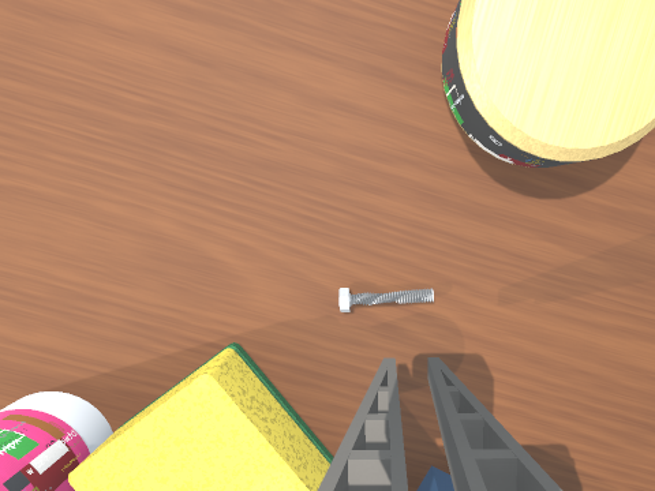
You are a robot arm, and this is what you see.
The horizontal offset in the image from the tool tip to the bolt is 1 cm to the left.
The range from the camera to the bolt is 17 cm.
Counting only the direction the gripper points, the can is ahead of the jaw tips by 1 cm.
In the photo, the can is found to the right of the gripper.
The straight-line distance between the gripper tips and the spot at pixel column 111, row 33 is 18 cm.
The gripper is lined up with the spot at pixel column 618, row 186 once it moves 9 cm to the right and 6 cm up.
The gripper's remaining advance to be level with the spot at pixel column 618, row 186 is 5 cm.
